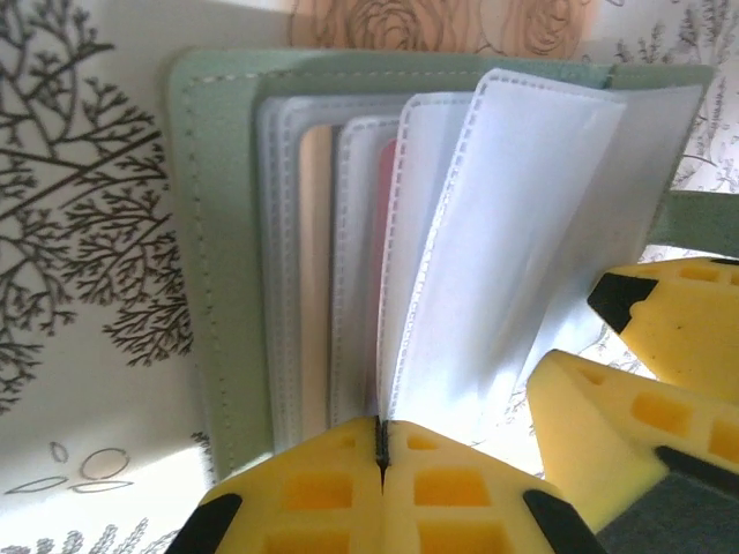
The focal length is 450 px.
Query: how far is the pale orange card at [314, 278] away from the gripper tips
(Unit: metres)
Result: 0.038 m
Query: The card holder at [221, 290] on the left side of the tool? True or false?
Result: true
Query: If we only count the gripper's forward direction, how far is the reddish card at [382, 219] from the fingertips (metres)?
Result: 0.010 m
